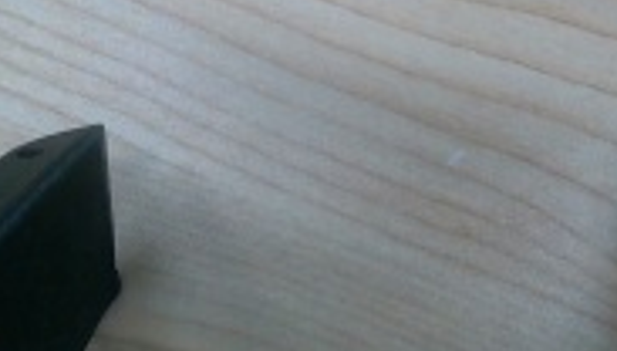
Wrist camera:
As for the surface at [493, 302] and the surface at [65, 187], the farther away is the surface at [493, 302].
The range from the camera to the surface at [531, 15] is 4.8in.
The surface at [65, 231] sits 3.1in from the camera.
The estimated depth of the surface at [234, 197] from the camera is 4.3in.
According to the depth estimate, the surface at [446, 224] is 4.2in from the camera.
